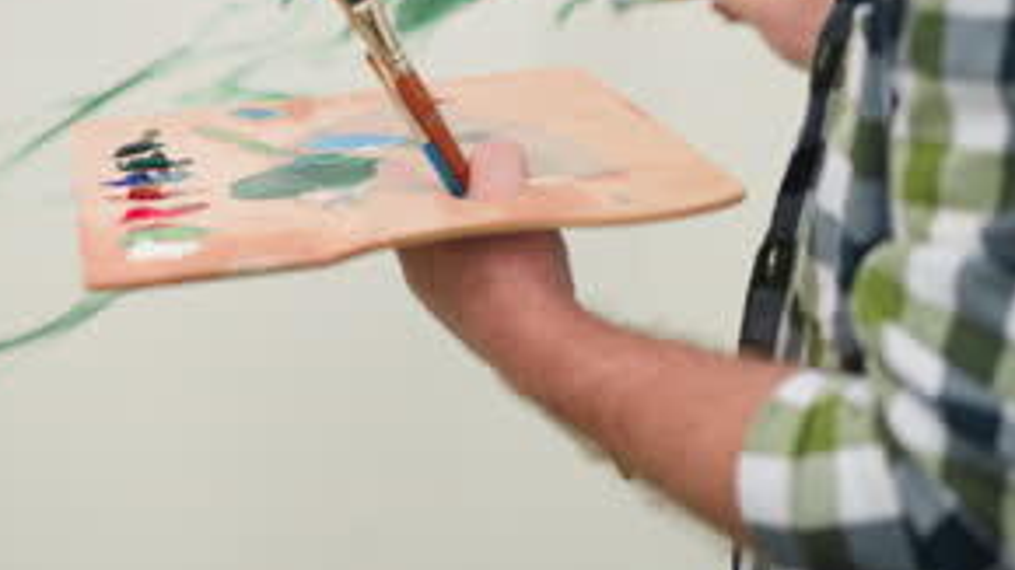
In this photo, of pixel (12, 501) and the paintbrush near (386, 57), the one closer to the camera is the paintbrush near (386, 57).
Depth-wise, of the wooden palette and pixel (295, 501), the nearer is the wooden palette.
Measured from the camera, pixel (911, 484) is 0.750 meters away.
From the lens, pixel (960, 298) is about 0.730 meters away.
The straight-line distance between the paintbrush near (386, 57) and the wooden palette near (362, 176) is 0.084 meters.
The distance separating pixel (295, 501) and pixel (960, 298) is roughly 0.716 meters.
